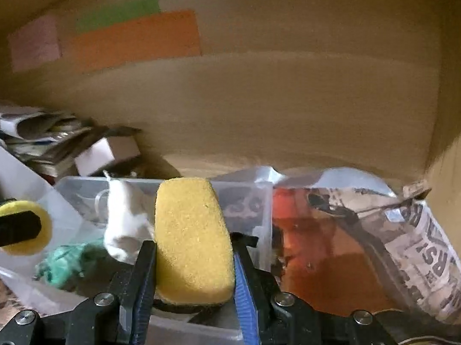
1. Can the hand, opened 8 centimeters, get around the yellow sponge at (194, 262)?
yes
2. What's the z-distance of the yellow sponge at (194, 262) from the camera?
roughly 11.0 centimeters
